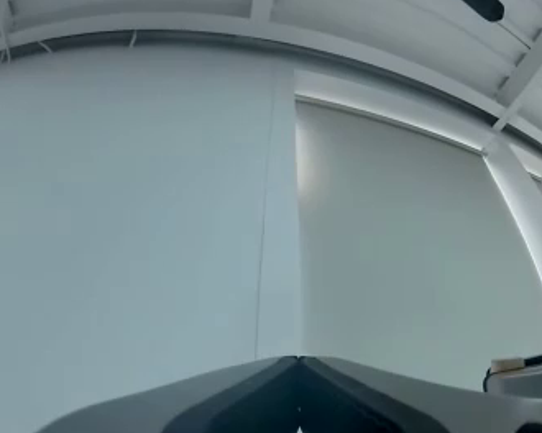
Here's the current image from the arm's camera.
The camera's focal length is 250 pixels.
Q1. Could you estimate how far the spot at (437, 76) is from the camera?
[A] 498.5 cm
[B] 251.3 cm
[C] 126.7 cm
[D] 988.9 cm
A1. C

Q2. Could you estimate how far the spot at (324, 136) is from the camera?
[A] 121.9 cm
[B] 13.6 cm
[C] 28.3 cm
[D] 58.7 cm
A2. A

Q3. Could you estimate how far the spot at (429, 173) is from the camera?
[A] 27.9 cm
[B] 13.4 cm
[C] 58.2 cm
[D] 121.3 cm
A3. D

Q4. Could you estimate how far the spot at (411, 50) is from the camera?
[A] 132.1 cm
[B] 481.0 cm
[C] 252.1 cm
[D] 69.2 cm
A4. A

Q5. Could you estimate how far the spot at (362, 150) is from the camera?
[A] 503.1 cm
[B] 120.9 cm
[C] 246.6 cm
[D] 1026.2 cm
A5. B

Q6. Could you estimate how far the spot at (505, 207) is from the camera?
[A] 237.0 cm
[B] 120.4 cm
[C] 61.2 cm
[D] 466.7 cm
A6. B

